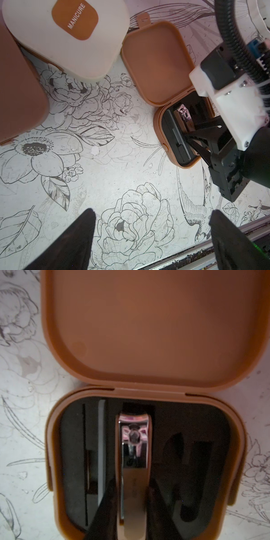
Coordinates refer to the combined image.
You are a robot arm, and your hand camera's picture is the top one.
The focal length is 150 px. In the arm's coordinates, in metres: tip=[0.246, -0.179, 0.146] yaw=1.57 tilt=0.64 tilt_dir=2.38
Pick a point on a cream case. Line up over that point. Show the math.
Cream case: at (107, 53)
Spot straight below the gripper: (110, 168)
Offset right in the image ≈ -0.008 m
Offset up in the image ≈ 0.139 m
Image right, in the arm's axes = (cos(yaw), sin(yaw)) = (cos(1.57), sin(1.57)) = (0.001, 1.000)
Image up, in the arm's axes = (-sin(yaw), cos(yaw)) = (-1.000, 0.001)
Move = offset right × image right + offset up × image up = -0.008 × (0.001, 1.000) + 0.139 × (-1.000, 0.001) = (-0.139, -0.008) m
New position = tip + move = (0.246, -0.179) + (-0.139, -0.008) = (0.107, -0.187) m
Distance to move = √((-0.139)² + (-0.008)²) = 0.139 m
Lined up already (within 0.02 m)? 0.139 ≥ 0.02, so no
